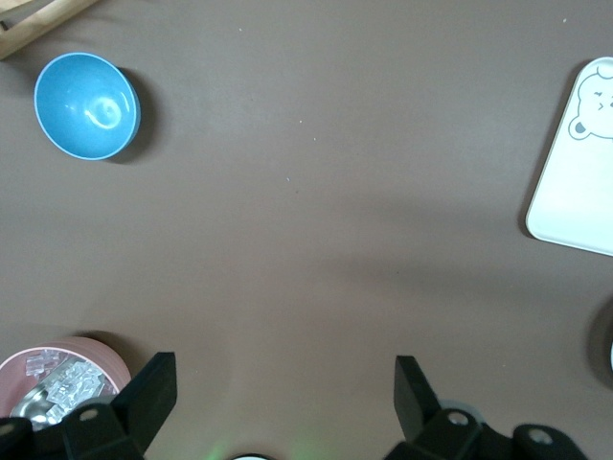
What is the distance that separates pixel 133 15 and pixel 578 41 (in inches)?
24.48

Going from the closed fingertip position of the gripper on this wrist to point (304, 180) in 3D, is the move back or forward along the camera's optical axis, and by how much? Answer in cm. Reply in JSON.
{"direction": "forward", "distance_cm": 39.8}

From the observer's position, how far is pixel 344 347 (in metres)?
0.626

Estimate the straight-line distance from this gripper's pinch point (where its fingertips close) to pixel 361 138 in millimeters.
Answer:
443

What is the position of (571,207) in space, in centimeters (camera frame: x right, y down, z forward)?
(40.3, -4.1, 56.7)

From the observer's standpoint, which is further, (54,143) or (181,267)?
(181,267)

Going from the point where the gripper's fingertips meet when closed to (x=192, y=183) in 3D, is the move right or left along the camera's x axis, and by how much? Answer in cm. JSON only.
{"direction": "left", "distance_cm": 16.8}

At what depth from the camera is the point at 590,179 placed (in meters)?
0.558

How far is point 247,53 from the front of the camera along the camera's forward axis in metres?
0.521

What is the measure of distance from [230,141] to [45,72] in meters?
0.246

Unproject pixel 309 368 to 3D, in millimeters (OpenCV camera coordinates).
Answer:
(1, 230, 636)

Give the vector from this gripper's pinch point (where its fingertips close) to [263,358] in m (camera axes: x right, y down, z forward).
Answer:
(-0.067, 0.150, 0.467)

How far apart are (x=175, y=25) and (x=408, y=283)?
1.688ft

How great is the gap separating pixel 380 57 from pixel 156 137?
13.60 inches

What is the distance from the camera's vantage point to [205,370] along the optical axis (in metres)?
0.636

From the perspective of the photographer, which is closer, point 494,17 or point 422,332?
point 494,17

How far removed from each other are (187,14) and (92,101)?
18.1cm

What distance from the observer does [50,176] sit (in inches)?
22.10

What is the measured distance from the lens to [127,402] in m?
0.115

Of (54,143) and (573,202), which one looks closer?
(54,143)

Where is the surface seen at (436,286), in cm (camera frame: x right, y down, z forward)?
(20.6, 8.4, 60.1)

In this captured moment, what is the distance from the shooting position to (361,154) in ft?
1.816

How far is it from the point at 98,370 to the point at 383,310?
456mm

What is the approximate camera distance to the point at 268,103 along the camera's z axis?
21.14 inches

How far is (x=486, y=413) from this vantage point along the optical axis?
656mm
